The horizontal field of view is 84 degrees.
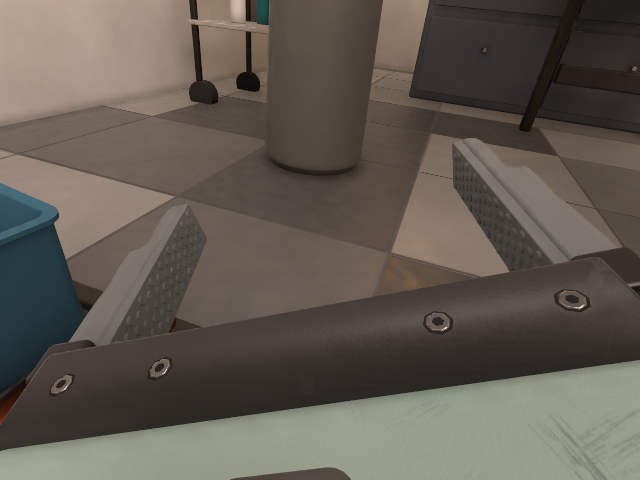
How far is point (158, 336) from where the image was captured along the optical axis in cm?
7.2

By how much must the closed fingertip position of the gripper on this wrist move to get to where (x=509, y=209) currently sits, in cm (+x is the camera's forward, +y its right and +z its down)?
(-5.4, 5.3, 1.1)

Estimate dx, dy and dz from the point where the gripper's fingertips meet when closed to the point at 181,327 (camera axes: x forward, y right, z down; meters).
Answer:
(0.287, -0.171, 0.127)

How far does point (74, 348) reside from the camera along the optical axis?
90mm

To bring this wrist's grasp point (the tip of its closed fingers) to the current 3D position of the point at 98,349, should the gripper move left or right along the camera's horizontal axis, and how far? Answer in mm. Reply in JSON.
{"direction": "left", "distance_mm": 46}

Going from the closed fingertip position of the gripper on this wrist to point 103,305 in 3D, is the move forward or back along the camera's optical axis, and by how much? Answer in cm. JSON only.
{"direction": "back", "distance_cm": 4.4}

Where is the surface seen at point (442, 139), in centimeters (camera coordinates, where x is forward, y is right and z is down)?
(145.0, 50.0, -41.0)

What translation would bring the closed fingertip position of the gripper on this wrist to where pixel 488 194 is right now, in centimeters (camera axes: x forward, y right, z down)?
(-4.1, 5.3, 0.5)

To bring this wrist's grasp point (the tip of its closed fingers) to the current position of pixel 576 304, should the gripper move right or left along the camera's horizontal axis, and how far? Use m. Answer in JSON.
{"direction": "right", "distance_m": 0.040}

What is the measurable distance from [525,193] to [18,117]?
151.5 centimetres

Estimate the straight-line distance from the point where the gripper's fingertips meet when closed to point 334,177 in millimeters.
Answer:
870

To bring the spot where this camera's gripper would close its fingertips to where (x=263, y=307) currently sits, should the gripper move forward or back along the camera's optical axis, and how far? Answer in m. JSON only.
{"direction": "forward", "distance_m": 0.394}

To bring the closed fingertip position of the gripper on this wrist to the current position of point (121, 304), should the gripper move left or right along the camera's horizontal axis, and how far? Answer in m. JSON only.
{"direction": "left", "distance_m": 0.059}

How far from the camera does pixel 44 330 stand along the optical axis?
0.29 m

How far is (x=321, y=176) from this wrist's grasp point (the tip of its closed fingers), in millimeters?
867

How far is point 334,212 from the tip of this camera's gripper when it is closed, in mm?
679

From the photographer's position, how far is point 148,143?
1098 millimetres

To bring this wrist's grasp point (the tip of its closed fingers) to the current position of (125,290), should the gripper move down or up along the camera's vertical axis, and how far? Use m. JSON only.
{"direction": "down", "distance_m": 0.035}

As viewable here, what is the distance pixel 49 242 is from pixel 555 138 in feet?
6.39

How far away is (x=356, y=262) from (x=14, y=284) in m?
0.50
